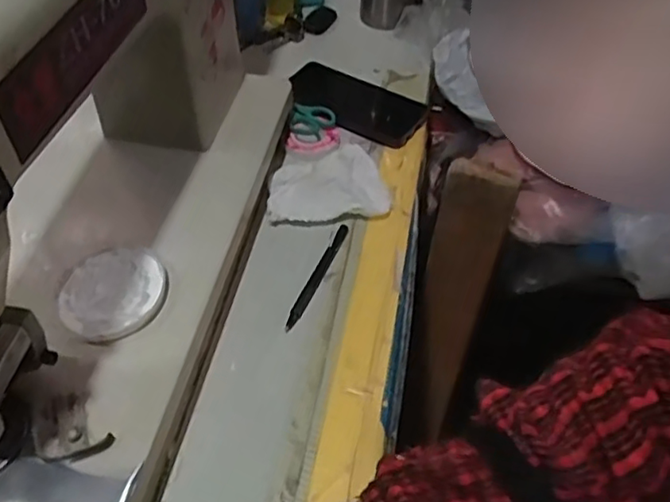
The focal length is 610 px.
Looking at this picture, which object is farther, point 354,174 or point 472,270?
point 472,270

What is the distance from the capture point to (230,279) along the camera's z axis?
0.526 meters

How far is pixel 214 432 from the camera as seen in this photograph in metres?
0.452

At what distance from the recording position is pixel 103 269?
47.9cm

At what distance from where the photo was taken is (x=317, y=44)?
2.737 ft

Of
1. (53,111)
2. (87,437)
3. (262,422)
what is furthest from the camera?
(262,422)

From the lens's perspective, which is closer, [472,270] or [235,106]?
[235,106]

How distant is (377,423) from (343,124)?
13.73 inches

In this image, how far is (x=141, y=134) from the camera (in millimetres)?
570

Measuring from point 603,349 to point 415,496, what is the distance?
5.30 inches

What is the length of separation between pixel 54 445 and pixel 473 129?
0.616 metres

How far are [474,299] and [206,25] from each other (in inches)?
19.24

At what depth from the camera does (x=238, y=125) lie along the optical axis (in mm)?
622

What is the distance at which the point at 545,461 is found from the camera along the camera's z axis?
0.322 metres

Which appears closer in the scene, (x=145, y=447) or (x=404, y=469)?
(x=404, y=469)

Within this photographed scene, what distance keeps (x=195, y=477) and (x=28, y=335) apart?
0.507 ft

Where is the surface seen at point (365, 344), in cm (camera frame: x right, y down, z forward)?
(2.5, 7.7, 50.7)

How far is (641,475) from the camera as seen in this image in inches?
12.55

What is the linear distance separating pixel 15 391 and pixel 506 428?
0.324m

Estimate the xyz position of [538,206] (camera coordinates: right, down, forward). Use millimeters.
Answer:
(231, -51, 712)

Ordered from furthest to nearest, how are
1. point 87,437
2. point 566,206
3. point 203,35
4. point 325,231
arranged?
point 566,206, point 325,231, point 203,35, point 87,437

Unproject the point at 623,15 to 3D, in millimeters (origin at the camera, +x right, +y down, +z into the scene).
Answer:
(244, -200, 535)

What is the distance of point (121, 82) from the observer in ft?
1.742
